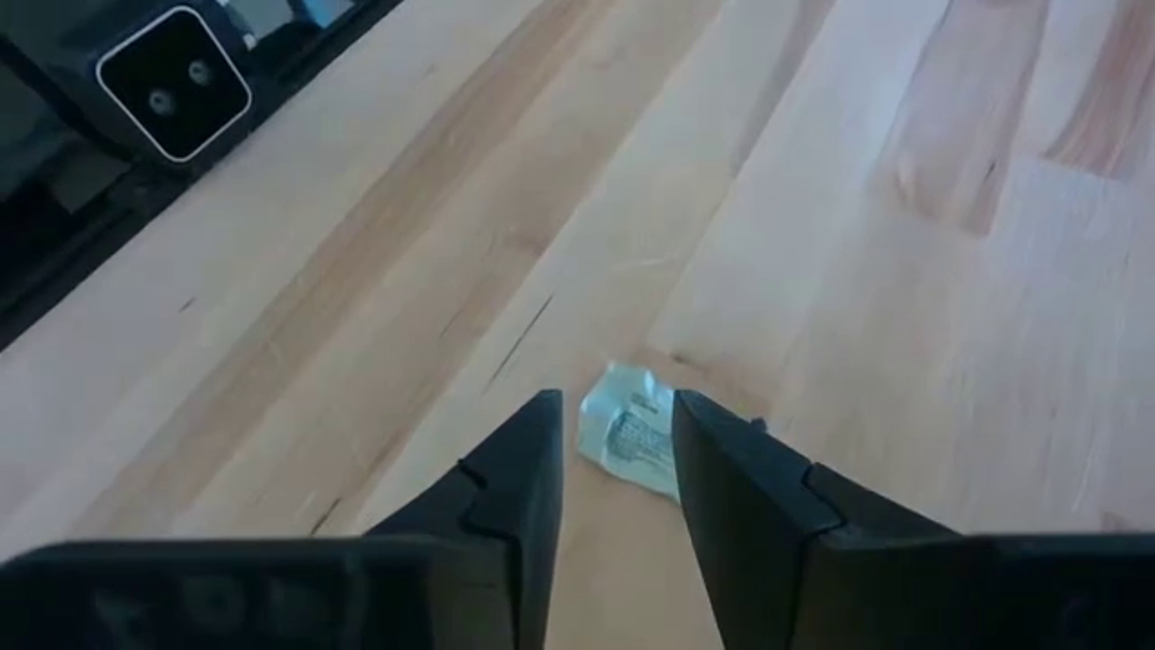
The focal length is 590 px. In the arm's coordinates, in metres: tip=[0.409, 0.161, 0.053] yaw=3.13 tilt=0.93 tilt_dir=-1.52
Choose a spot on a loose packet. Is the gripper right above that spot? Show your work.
Loose packet: pixel (630, 434)
Where the gripper would land: (633, 509)
Error right in the image: about 0.000 m
Error up in the image: about 0.019 m
Image right, in the arm's axes = (cos(yaw), sin(yaw)) = (cos(3.13), sin(3.13)) = (-1.000, 0.012)
Image up, in the arm's axes = (-sin(yaw), cos(yaw)) = (-0.012, -1.000)
Move = error right * image right + error up * image up = 0.000 * (-1.000, 0.012) + 0.019 * (-0.012, -1.000) = (0.000, -0.019) m
New position = tip + move = (0.409, 0.161) + (0.000, -0.019) = (0.409, 0.142) m
Distance to move = sqrt(0.000^2 + (-0.019)^2) = 0.019 m
Lined up (within 0.02 m)? 0.019 < 0.02, so yes
